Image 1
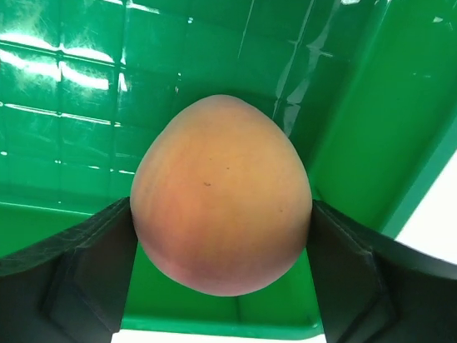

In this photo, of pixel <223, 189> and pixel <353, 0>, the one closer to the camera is pixel <223, 189>.
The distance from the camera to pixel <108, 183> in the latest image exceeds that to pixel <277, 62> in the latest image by 3 centimeters.
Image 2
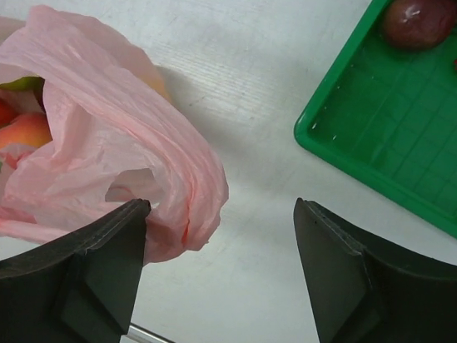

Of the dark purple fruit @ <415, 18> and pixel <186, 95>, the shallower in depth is the dark purple fruit @ <415, 18>.
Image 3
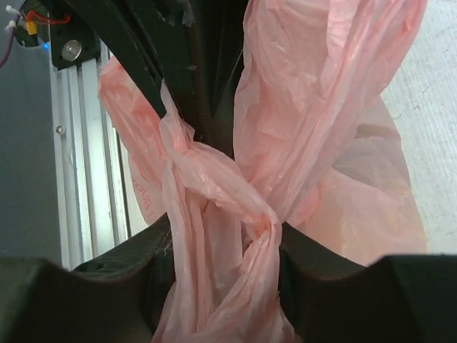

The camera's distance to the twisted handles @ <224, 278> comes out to 11 centimeters.
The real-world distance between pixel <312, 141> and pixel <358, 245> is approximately 19 centimeters.
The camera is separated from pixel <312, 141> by 10 centimeters.
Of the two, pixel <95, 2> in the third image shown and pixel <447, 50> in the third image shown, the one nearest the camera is pixel <95, 2> in the third image shown.
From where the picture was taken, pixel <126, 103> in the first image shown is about 15 centimeters away.
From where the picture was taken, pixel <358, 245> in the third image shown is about 27 centimeters away.
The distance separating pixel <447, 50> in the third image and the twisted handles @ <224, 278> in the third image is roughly 33 centimeters.
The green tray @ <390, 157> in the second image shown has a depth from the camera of 36 centimeters.
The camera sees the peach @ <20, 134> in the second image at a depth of 32 centimeters.
